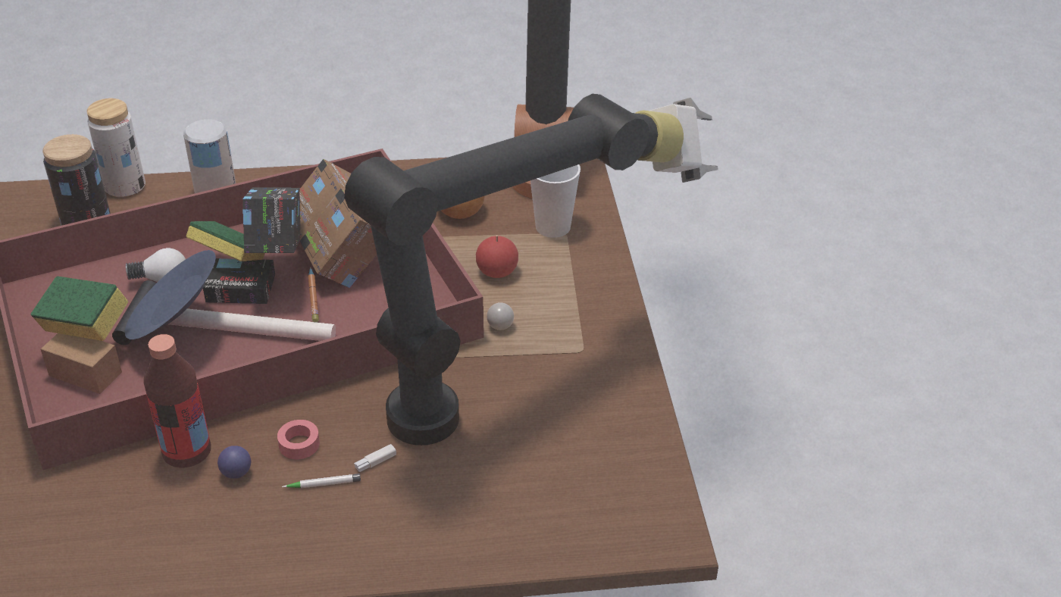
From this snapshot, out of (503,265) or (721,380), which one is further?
(721,380)

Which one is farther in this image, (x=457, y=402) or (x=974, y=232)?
(x=974, y=232)

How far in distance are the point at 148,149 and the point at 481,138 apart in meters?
0.96

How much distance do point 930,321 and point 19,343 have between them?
2188mm

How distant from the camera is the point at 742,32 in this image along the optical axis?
4.27 m

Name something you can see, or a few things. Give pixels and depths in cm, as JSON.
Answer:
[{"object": "sponge", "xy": [79, 307], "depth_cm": 168.1}, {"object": "box", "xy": [333, 227], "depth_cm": 183.9}]

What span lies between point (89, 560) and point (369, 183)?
55.6 cm

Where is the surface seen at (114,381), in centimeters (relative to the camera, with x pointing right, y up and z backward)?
(-55.8, -11.1, -171.6)

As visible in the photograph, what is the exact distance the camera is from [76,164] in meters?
1.89

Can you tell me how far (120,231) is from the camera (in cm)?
190.2

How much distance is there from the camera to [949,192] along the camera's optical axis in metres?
3.58

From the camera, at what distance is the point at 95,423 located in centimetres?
159.0

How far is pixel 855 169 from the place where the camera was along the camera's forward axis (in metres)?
3.66

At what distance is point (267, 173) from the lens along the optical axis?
2.10 metres

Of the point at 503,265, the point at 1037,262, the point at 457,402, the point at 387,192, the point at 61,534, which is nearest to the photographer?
the point at 387,192

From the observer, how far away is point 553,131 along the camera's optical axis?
1548mm

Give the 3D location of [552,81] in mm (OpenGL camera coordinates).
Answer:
(33, 331, -1953)

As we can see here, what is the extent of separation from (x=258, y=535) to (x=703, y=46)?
302.8 centimetres
